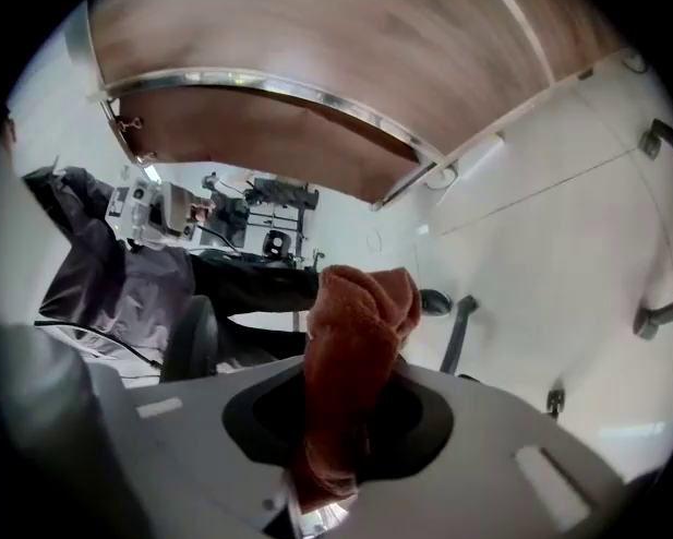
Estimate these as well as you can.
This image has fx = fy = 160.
Is the cloth at column 357, row 344 or is the surface at column 266, row 302 the farther one from the camera?
Farther: the surface at column 266, row 302
Is the surface at column 288, row 278 or is the surface at column 345, row 261 the farther one from the camera?
Farther: the surface at column 345, row 261
Is the surface at column 434, row 330 or is the surface at column 311, row 229 the farther one from the camera?
Farther: the surface at column 311, row 229
Is the surface at column 348, row 336 or is the surface at column 260, row 194 the farther one from the camera?
Farther: the surface at column 260, row 194
Give me the direct distance from the surface at column 311, row 229 to the cloth at column 357, row 344. Give it in inches. A rough figure will do.
About 89 inches apart.
I'd like to know the distance between the surface at column 266, row 302 and the surface at column 288, row 278. Give it in inches. A rough figure will do.
~4 inches
